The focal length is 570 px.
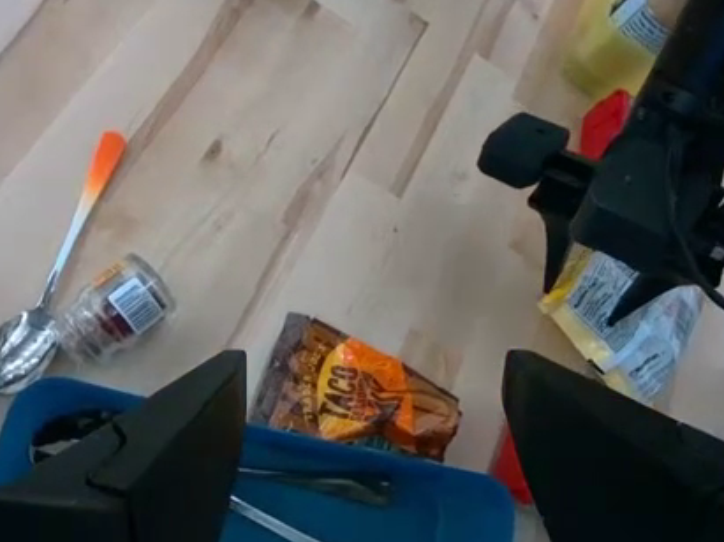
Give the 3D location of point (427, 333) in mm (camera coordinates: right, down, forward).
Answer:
(43, 42, 389)

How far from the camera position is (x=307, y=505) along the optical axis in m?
0.330

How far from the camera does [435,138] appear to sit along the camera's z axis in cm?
43.6

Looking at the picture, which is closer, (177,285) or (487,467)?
(177,285)

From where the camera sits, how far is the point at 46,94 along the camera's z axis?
346 mm

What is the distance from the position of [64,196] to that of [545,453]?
0.327 metres

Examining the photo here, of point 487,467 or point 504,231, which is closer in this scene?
point 487,467

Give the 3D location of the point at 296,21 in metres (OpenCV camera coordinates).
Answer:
(-0.049, -0.186, 0.423)

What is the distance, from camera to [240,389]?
9.5cm

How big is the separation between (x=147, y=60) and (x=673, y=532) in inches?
15.59

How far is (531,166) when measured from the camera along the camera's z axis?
34.0 cm

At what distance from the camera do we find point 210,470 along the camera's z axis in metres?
0.080

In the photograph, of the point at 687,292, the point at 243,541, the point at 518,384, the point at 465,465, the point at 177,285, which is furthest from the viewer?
the point at 687,292

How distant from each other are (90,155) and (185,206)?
0.066 m

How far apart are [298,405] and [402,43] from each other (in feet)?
0.955

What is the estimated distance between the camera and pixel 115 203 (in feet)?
1.123

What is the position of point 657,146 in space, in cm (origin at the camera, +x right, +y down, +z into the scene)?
(14.3, -6.0, 28.5)

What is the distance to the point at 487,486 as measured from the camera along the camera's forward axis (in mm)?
308

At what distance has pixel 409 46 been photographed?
45.1 centimetres

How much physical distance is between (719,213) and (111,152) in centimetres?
35.3

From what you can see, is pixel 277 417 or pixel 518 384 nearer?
pixel 518 384

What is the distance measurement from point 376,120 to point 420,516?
272 mm

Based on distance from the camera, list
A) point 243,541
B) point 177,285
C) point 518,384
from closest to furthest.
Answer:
1. point 518,384
2. point 243,541
3. point 177,285
